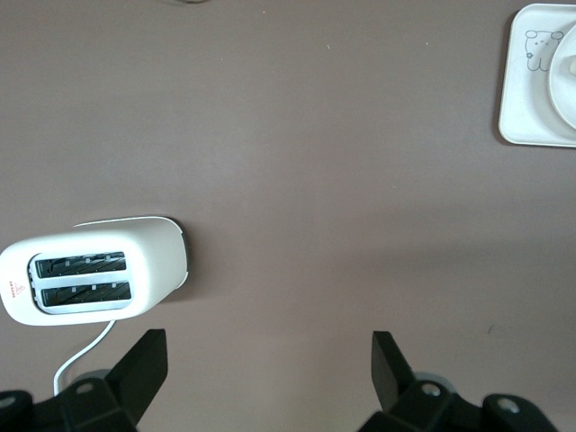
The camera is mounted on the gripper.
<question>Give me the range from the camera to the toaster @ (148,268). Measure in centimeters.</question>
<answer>Somewhere near 47.6 cm.</answer>
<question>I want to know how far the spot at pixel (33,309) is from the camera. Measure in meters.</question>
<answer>Looks like 0.481 m.</answer>
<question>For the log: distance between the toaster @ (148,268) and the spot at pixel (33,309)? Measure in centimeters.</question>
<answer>Close to 17.3 cm.</answer>
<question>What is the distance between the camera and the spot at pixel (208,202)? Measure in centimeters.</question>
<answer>61.8 cm or so.</answer>
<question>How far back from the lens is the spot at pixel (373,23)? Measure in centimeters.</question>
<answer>Close to 57.7 cm.</answer>
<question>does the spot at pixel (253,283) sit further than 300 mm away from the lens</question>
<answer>yes</answer>
